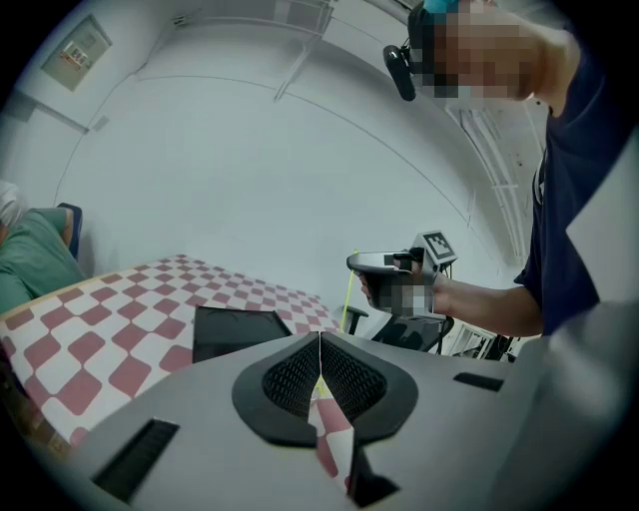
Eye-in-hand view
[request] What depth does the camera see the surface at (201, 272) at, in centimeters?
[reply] 68.4 centimeters.
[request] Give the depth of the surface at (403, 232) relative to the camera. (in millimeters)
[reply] It's roughly 1212 millimeters from the lens.
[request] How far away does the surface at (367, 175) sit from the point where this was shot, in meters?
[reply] About 1.056 meters from the camera.
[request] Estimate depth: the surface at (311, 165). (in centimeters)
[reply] Its depth is about 93.8 centimeters.
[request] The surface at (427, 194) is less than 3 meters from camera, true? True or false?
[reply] True
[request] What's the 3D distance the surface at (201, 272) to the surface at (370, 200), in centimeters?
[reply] About 122.2 centimeters.
